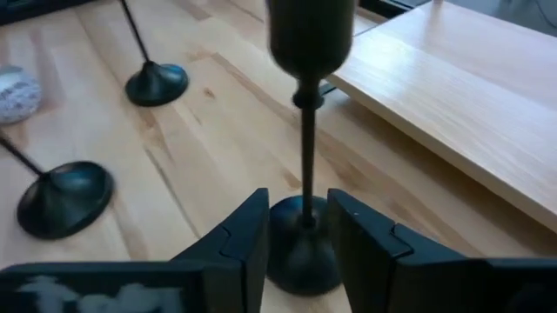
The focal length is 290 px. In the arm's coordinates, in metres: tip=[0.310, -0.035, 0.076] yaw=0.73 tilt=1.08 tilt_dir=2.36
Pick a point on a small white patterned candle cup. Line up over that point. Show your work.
Small white patterned candle cup: pixel (20, 87)
Where the gripper would land: (308, 270)
Error right in the image ≈ -0.272 m
Error up in the image ≈ 0.175 m
Image right, in the arm's axes = (cos(yaw), sin(yaw)) = (cos(0.73), sin(0.73)) = (0.745, 0.667)
Image up, in the arm's axes = (-sin(yaw), cos(yaw)) = (-0.667, 0.745)
Move = error right * image right + error up * image up = -0.272 * (0.745, 0.667) + 0.175 * (-0.667, 0.745) = (-0.319, -0.051) m
Goal = tip + move = (0.310, -0.035) + (-0.319, -0.051) = (-0.009, -0.086) m
Distance to move = sqrt((-0.319)^2 + (-0.051)^2) = 0.323 m
Lined up before moving (within 0.02 m)? 0.323 >= 0.02, so no
